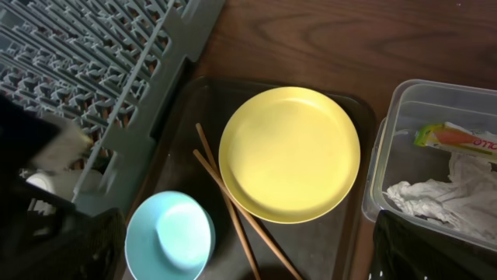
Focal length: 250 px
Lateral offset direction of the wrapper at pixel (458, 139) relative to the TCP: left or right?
Looks like right.
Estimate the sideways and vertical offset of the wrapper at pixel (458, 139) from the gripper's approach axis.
To line the gripper up with the wrapper at pixel (458, 139) in its own frame, it should move 239 millimeters right and 47 millimeters down.
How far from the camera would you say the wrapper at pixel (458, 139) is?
The wrapper at pixel (458, 139) sits about 283 millimeters away.
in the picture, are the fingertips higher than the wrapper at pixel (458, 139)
No.
